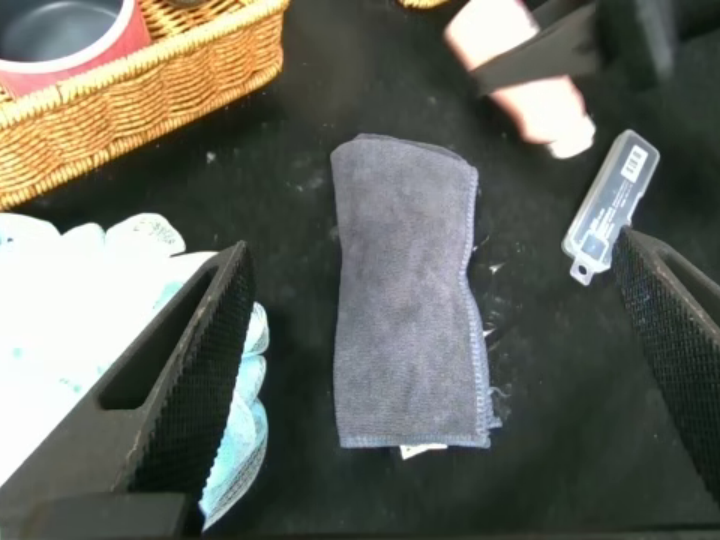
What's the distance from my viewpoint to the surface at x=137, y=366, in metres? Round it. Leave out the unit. 0.08
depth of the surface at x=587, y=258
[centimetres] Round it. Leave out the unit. 33
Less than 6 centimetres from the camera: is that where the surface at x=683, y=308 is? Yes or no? no
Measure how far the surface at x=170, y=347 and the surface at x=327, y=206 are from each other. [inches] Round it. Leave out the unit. 9
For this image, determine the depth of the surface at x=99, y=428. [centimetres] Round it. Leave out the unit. 7
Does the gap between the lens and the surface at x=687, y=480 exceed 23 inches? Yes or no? no
